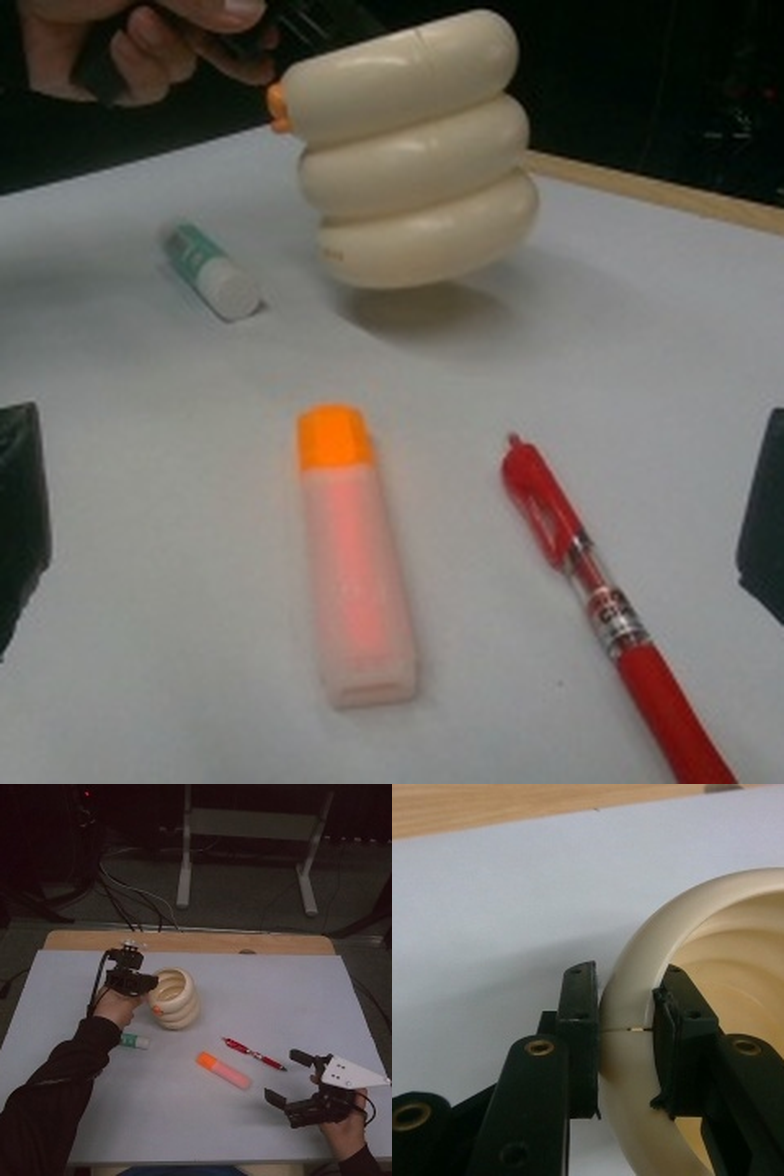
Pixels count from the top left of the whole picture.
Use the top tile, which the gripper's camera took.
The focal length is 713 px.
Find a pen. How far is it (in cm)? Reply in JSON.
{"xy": [599, 615], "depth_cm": 19.6}
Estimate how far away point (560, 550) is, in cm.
21.5
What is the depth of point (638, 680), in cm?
17.8
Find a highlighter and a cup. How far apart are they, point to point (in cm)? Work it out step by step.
Highlighter: pixel (357, 553), depth: about 21.0 cm
Cup: pixel (416, 148), depth: about 27.9 cm
Offset across the image: about 14.6 cm
Depth offset = 27.9 - 21.0 = 6.9 cm
Straight-line distance = sqrt(offset across the image^2 + depth offset^2) = sqrt(14.6^2 + 6.9^2) = 16.1 cm
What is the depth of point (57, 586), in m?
0.226
